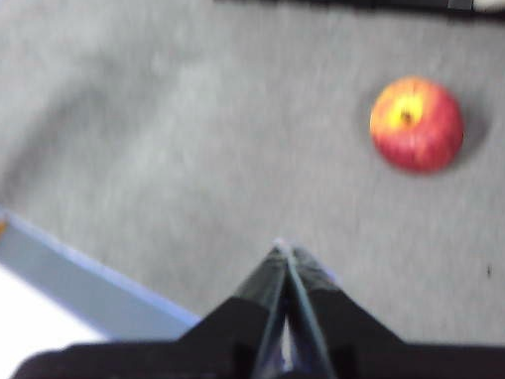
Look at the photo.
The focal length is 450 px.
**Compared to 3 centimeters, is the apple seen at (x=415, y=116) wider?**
Yes

